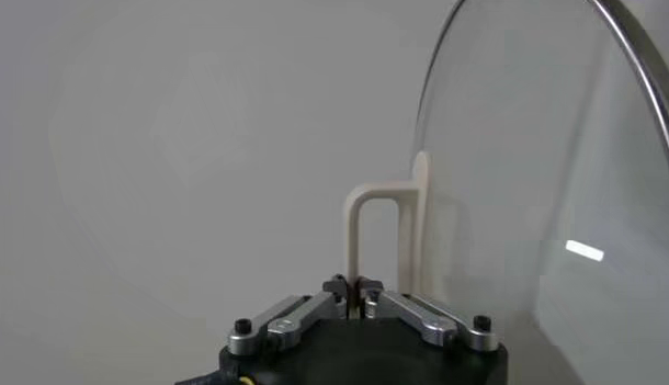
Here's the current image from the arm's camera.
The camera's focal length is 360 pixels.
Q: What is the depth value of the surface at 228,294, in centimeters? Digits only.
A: 60
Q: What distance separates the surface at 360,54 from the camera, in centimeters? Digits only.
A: 53
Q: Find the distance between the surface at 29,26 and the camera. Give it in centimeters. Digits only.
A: 56
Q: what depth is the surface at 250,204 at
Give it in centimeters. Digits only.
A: 56
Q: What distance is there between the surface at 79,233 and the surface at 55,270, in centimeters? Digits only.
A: 9
